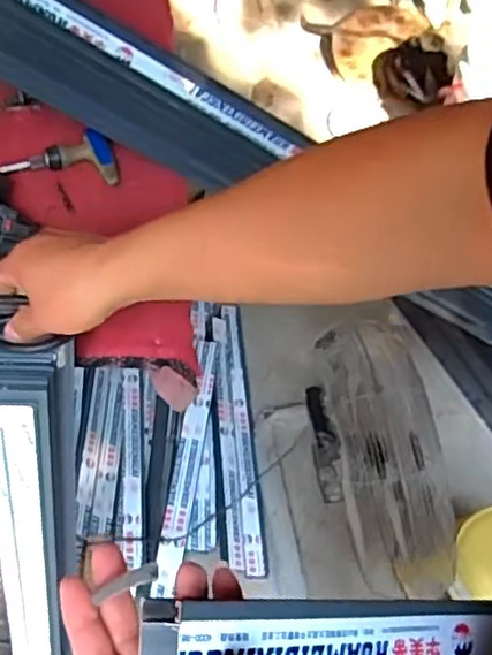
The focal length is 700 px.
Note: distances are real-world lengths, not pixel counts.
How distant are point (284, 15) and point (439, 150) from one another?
100.04 inches

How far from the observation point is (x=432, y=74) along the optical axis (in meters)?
2.513

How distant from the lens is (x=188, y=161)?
3.089 ft

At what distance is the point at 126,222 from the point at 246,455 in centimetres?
83.0

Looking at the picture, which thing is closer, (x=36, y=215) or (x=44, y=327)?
(x=44, y=327)

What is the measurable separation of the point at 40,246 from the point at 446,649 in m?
0.408

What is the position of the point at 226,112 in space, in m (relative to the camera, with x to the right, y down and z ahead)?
(-0.034, -0.281, 1.021)

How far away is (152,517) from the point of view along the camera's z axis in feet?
4.598

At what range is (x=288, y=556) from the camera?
1.472m

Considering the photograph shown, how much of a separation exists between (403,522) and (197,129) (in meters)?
0.806

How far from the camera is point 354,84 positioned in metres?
2.543

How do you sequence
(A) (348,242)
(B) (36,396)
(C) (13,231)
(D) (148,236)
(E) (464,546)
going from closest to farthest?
1. (A) (348,242)
2. (D) (148,236)
3. (B) (36,396)
4. (C) (13,231)
5. (E) (464,546)

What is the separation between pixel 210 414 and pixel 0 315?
102.7cm

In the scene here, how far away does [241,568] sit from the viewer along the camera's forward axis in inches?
56.31

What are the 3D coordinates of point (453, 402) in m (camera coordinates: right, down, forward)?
(0.496, 0.194, 1.799)

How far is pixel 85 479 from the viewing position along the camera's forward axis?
1.430m

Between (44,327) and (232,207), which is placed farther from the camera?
(44,327)

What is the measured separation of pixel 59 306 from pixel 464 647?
1.239 ft

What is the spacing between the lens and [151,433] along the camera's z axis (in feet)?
5.010

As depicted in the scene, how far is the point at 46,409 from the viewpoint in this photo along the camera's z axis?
653 mm

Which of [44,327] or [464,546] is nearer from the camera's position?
[44,327]

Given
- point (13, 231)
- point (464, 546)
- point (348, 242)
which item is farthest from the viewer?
point (464, 546)

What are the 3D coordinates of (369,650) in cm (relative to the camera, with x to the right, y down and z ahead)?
(7.0, 18.2, 38.1)
